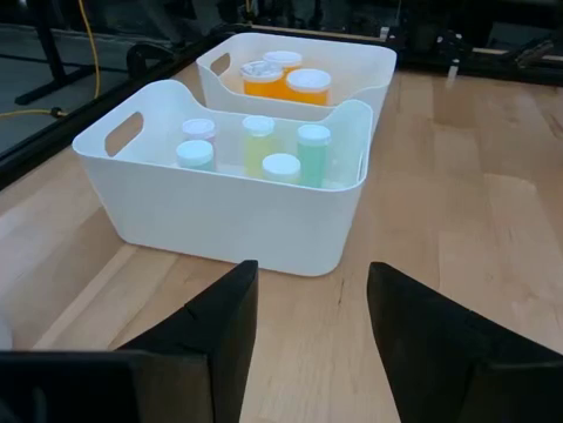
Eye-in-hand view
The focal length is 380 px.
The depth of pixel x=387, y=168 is 38.6 cm.
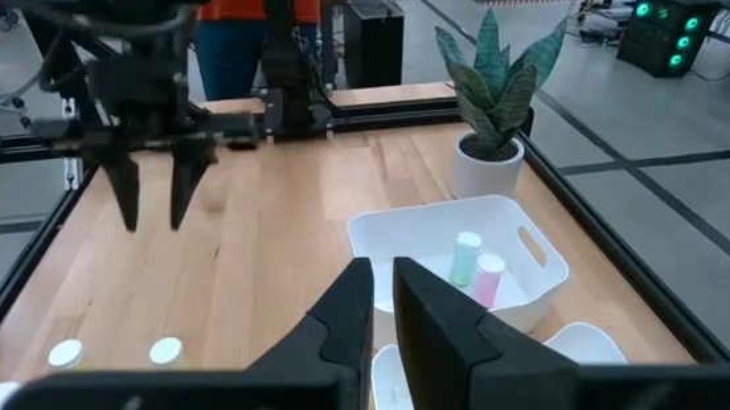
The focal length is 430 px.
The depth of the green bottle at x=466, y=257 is 46.4 cm.
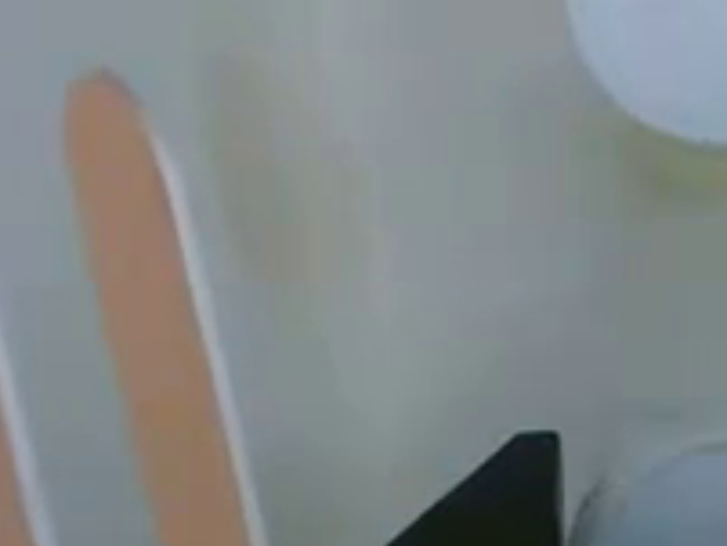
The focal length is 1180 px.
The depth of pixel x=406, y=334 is 16.1 cm.
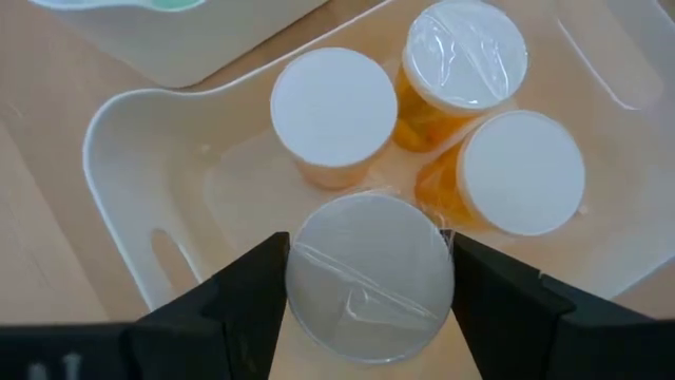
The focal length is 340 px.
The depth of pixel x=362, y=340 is 8.4 cm.
